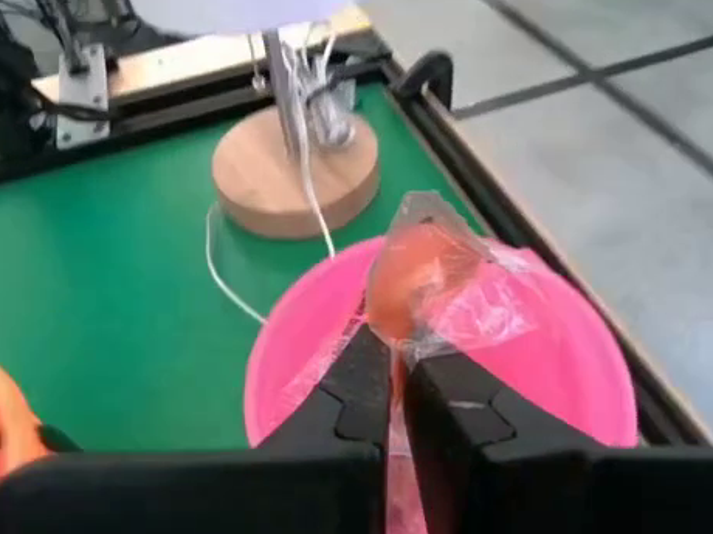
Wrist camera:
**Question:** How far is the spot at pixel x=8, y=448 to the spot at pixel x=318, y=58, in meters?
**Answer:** Around 0.376 m, point to point.

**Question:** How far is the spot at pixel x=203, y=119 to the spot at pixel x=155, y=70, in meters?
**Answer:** Around 0.138 m, point to point.

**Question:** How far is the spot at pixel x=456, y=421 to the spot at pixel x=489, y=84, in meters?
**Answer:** Around 2.121 m, point to point.

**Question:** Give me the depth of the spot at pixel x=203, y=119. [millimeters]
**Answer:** That's 494 mm.

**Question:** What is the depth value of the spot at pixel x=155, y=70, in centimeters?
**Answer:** Approximately 57.1 cm.

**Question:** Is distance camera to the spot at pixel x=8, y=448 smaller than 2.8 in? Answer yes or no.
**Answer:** no

